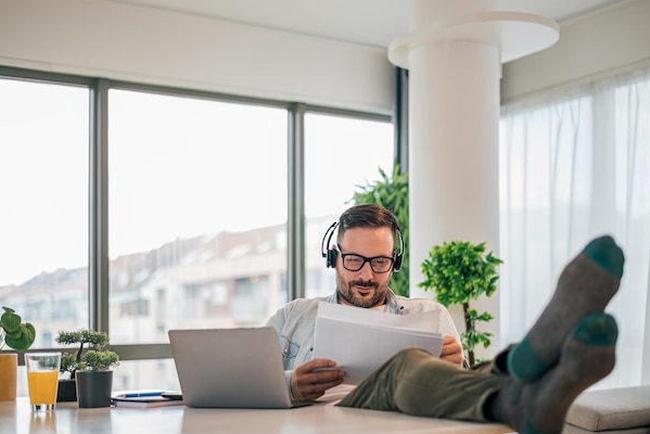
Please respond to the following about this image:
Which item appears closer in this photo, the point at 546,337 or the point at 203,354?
the point at 546,337

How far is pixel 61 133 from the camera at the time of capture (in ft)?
17.0

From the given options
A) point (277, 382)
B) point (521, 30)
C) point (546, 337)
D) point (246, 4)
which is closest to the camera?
point (546, 337)

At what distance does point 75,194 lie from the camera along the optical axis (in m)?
5.21

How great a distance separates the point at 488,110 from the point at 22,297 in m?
2.80

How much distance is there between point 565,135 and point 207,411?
407 centimetres

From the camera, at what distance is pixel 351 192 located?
6242 millimetres

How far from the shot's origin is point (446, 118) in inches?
185

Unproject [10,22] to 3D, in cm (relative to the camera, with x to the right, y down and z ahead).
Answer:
(-175, -108, 493)

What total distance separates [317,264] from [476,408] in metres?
4.48

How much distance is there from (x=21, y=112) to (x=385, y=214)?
9.66ft

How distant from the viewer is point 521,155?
19.3ft

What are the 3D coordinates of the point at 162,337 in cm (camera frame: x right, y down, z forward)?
(-100, 74, 544)

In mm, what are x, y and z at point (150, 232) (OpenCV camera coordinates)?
(-1079, 97, 5467)

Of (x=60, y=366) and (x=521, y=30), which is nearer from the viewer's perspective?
(x=60, y=366)

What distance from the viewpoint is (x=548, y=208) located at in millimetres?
5654

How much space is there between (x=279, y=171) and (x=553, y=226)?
1827 millimetres

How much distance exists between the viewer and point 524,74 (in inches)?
233

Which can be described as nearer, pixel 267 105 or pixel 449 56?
pixel 449 56

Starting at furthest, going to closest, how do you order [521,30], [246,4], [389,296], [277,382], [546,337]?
[246,4], [521,30], [389,296], [277,382], [546,337]

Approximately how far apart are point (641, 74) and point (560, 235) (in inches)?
43.1

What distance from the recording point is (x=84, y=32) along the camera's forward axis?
5130 mm

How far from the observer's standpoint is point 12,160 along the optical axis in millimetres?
5050
